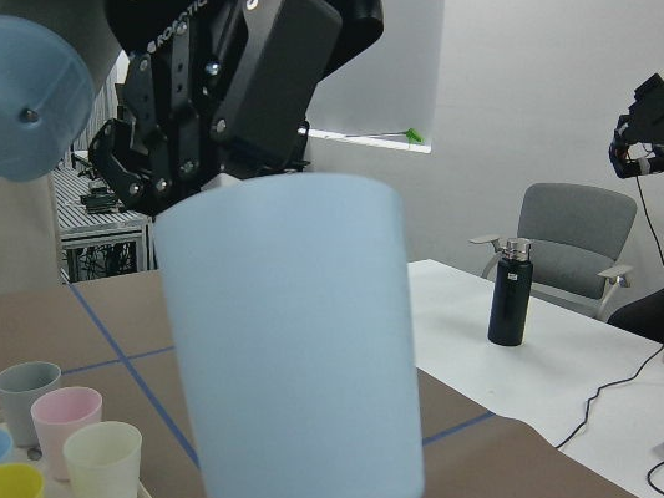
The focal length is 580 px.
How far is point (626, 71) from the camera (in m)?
2.326
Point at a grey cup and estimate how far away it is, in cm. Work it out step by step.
Pixel: (21, 382)
Edges: (27, 362), (27, 446)
Span in pixels = 446 - 362 = 84 px
Real span ~ 10.2 cm
Depth = focal length * real span / span in pixels = 580 * 10.2 / 84 = 70.4 cm
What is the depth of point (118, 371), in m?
0.893
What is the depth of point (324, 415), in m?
0.155
